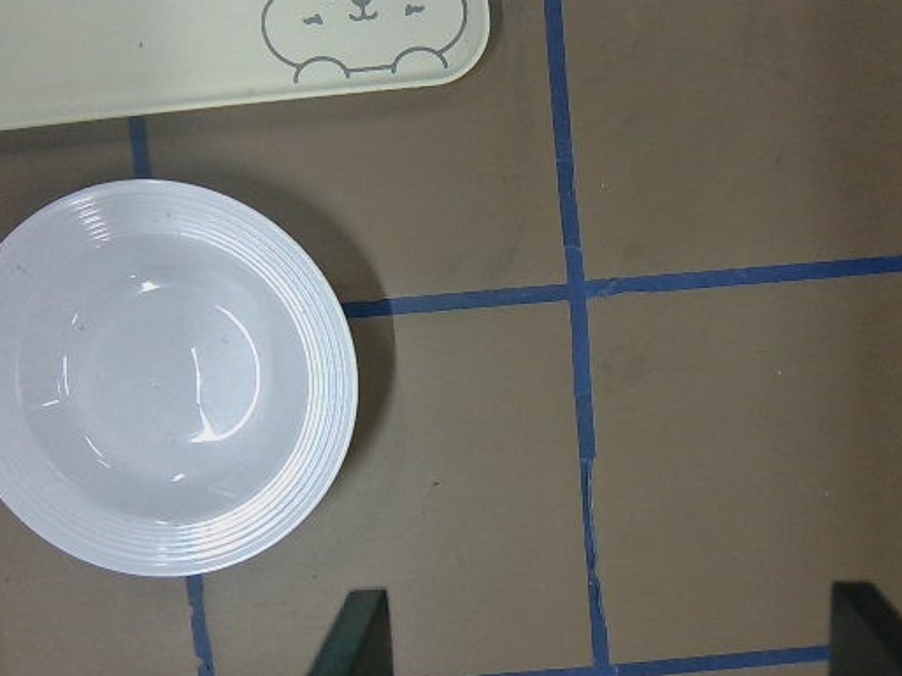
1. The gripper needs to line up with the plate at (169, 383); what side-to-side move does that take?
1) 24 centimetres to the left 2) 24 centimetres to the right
1
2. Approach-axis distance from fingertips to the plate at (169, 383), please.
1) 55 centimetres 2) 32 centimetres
2
